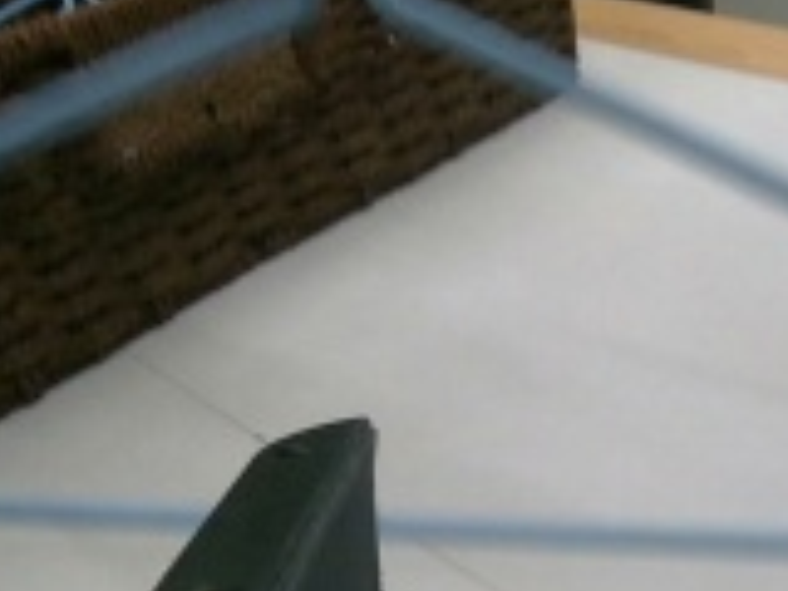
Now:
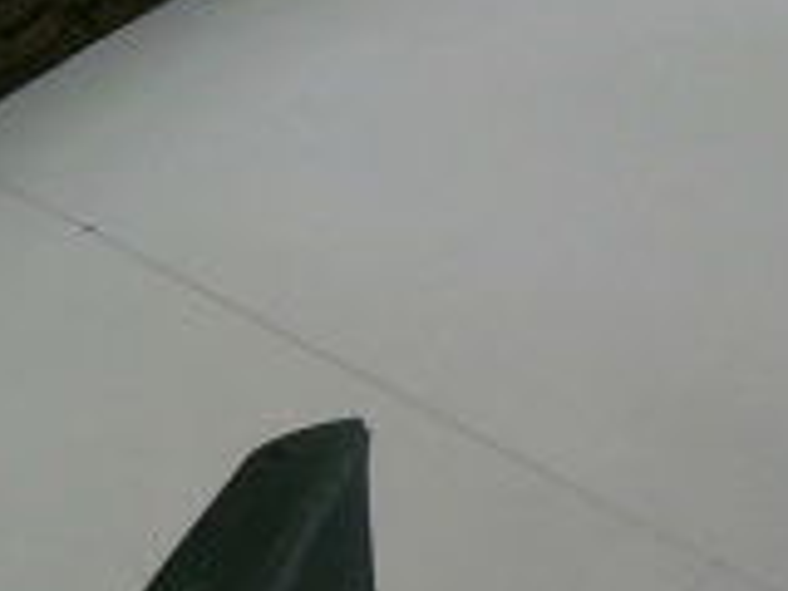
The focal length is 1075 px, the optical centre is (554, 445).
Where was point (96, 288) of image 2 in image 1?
hidden
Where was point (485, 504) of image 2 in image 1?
out of view
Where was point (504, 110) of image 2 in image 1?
[622, 354]
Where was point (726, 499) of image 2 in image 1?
out of view
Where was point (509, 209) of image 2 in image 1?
[626, 447]
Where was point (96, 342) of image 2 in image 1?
hidden
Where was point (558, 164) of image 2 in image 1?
[670, 409]
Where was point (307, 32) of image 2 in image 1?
[449, 268]
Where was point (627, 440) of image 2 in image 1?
out of view
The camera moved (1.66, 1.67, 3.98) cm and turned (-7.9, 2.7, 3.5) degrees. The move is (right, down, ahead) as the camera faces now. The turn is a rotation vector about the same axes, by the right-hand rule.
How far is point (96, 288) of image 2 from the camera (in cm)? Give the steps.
In image 1: hidden, so can't triangulate
Depth ≈ 27.6 cm
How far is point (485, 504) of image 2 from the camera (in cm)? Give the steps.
In image 1: out of view, so can't triangulate
Depth ≈ 21.5 cm
